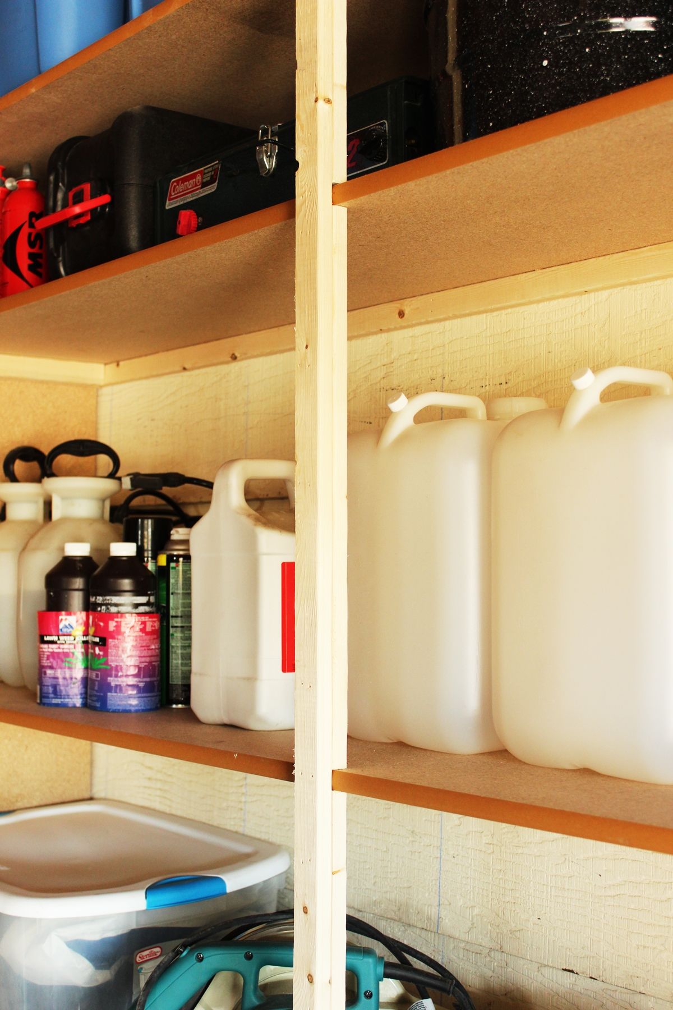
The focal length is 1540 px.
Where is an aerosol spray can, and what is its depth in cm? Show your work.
Location: (176, 617)
Endpoints: (176, 526), (176, 706)
Size in pixels = 706 - 526 = 180 px
Physical size ≈ 21.9 cm
Depth = focal length × physical size / size in pixels = 1540 × 21.9 / 180 = 187.4 cm
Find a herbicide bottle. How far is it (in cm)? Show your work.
Location: (244, 603)
Endpoints: (242, 726), (246, 459)
Size in pixels = √((246 - 242)² + (726 - 459)²) = 267 px
Physical size ≈ 29.7 cm
Depth = focal length × physical size / size in pixels = 1540 × 29.7 / 267 = 171.3 cm
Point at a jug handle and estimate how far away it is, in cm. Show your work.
Location: (420, 404)
Endpoints: (386, 421), (482, 400)
Size in pixels = √((482 - 386)² + (421 - 400)²) = 98 px
Physical size ≈ 10.1 cm
Depth = focal length × physical size / size in pixels = 1540 × 10.1 / 98 = 158.7 cm
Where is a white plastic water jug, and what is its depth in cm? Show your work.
Location: (421, 575)
Endpoints: (415, 744), (430, 393)
Size in pixels = √((430 - 415)² + (744 - 393)²) = 351 px
Physical size ≈ 35.1 cm
Depth = focal length × physical size / size in pixels = 1540 × 35.1 / 351 = 154.0 cm
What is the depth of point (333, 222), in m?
1.484
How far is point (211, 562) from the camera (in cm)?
174.5
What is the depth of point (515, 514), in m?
1.455
